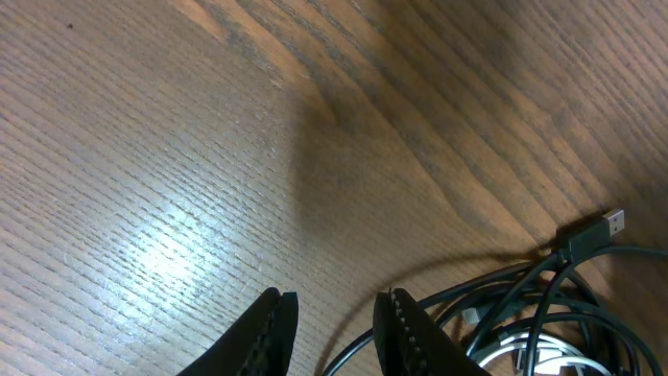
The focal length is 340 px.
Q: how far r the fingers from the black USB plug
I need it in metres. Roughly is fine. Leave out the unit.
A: 0.17
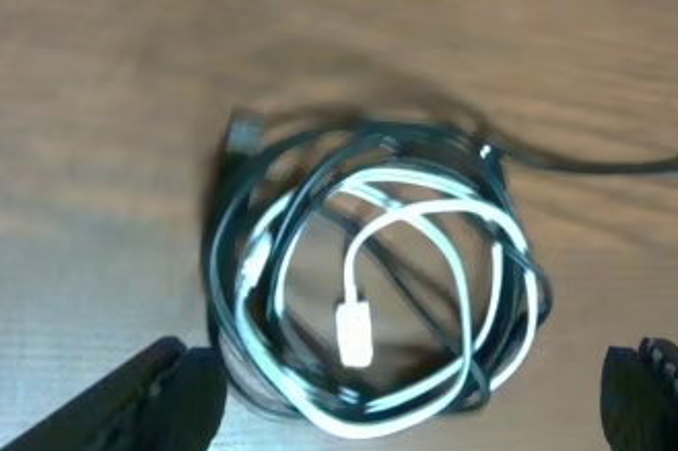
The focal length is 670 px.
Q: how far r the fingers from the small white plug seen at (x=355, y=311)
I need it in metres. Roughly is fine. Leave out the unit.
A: 0.21
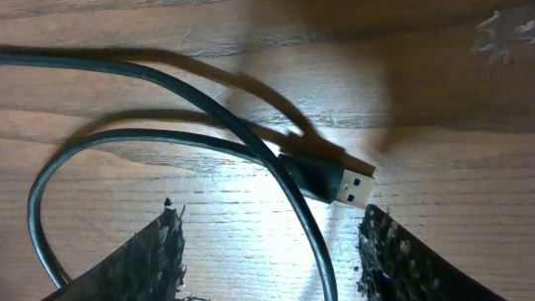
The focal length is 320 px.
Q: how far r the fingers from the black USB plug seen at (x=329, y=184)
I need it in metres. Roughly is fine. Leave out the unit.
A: 0.03
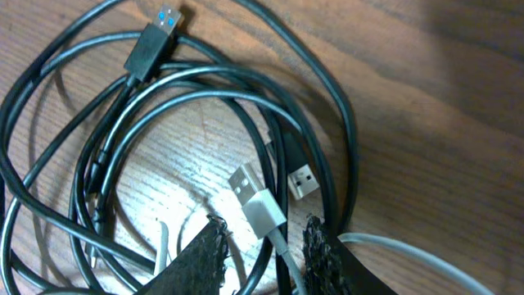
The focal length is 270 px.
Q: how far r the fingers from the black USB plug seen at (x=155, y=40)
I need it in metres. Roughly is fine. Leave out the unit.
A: 0.11
